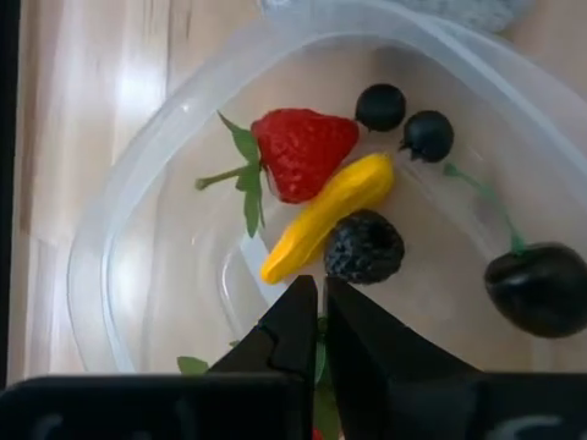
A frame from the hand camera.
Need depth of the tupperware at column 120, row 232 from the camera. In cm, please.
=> 21.2
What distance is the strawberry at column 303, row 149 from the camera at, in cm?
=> 11.6
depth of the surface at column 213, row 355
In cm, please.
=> 18.1
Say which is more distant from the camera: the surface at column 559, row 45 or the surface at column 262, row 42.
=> surface at column 262, row 42
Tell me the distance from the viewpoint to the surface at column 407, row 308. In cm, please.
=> 13.9
